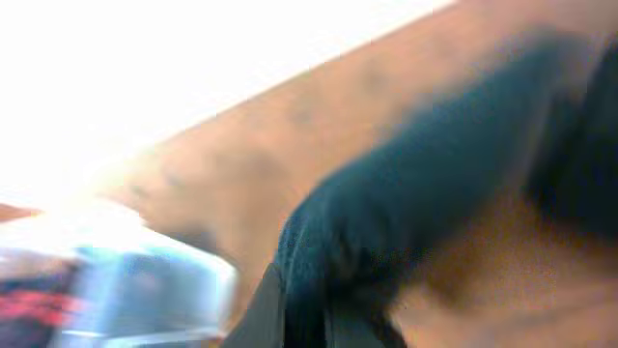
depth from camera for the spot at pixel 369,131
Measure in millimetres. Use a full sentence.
The spot at pixel 369,131 is at a depth of 316 mm.
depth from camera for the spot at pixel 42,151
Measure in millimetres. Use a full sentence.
The spot at pixel 42,151 is at a depth of 629 mm.
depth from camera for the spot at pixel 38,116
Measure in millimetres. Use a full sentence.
The spot at pixel 38,116 is at a depth of 532 mm.
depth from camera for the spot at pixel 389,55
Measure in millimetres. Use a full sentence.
The spot at pixel 389,55 is at a depth of 343 mm.
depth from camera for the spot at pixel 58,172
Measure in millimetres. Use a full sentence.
The spot at pixel 58,172 is at a depth of 709 mm.
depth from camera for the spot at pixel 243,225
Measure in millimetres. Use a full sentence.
The spot at pixel 243,225 is at a depth of 362 mm.
